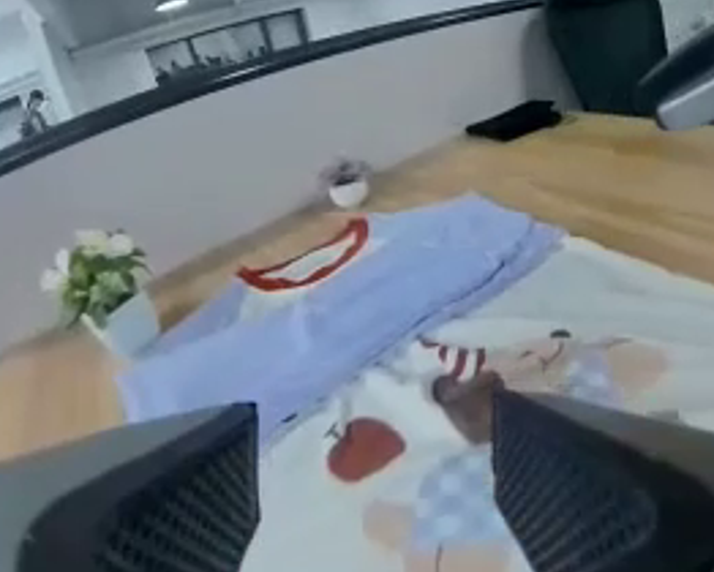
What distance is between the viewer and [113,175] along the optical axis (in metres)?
0.523

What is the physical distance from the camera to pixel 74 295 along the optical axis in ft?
1.307

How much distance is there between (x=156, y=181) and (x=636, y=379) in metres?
0.617

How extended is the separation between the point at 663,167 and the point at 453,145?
404 millimetres

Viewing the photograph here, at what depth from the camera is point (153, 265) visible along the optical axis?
60.9cm

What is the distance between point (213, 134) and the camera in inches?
22.66

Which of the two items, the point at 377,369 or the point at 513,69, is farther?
the point at 513,69

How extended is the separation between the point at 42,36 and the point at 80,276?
4947 mm

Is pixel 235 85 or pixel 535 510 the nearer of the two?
pixel 535 510

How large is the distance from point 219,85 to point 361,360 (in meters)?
0.458

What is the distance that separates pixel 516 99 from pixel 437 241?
2.100ft

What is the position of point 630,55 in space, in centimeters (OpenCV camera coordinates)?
(73.7, -58.7, 85.9)

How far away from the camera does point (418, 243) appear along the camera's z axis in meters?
0.497

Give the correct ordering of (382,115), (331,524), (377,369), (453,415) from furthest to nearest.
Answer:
(382,115) > (377,369) > (453,415) > (331,524)

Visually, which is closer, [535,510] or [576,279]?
[535,510]

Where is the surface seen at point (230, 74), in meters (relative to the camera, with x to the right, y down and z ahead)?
(-0.198, -0.317, 0.560)

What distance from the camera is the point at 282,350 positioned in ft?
1.290

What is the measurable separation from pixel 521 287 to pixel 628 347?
0.119 meters

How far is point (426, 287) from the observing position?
41.6 cm

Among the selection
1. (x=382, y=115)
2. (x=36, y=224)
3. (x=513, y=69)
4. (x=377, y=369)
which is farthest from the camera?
(x=513, y=69)

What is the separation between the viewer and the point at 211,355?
0.412 metres

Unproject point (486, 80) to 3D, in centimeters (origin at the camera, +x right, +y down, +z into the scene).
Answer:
(29.4, -45.6, 82.4)

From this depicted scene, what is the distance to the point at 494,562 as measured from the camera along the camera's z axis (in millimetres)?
215
